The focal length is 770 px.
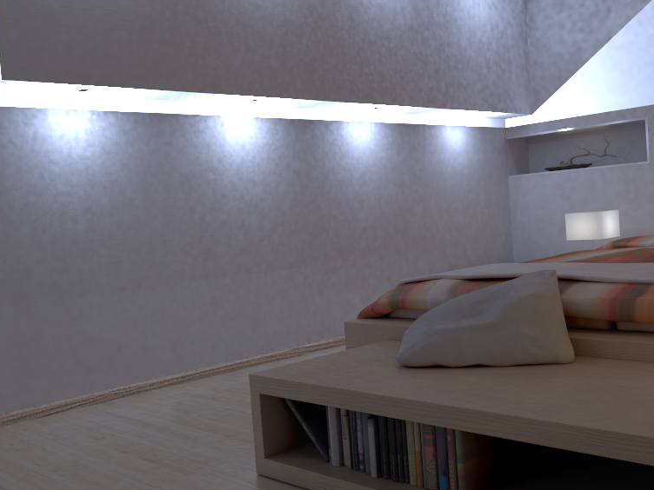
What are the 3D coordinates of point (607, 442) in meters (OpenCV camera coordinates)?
(0.54, 0.38, 1.52)

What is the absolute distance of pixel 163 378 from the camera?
3628 mm

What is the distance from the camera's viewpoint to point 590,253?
12.0 ft

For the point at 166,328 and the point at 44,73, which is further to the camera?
the point at 166,328

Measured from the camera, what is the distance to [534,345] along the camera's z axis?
2157mm

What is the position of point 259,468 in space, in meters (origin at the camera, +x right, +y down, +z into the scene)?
(-0.20, 0.67, 2.29)

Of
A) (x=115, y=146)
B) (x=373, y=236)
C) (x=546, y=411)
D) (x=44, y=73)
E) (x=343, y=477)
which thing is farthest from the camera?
(x=373, y=236)

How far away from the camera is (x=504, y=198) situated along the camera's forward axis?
577 centimetres

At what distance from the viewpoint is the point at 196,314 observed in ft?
12.4

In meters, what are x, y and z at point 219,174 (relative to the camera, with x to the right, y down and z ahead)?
(-0.55, -0.36, 3.91)

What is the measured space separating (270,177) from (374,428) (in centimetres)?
232

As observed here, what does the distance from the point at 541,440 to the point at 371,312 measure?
132cm

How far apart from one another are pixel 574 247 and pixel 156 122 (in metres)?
3.20

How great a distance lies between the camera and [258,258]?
4081 millimetres

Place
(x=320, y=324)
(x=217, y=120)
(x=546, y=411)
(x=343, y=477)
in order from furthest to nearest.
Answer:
(x=320, y=324) → (x=217, y=120) → (x=343, y=477) → (x=546, y=411)

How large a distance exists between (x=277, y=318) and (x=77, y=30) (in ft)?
5.95

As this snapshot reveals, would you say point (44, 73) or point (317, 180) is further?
point (317, 180)

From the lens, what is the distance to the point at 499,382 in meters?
1.98

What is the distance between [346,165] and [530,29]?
6.53ft

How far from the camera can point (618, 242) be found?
4.13m

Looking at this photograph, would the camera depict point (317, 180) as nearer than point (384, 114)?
Yes

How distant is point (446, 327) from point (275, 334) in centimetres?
202

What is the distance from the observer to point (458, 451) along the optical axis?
6.13 ft
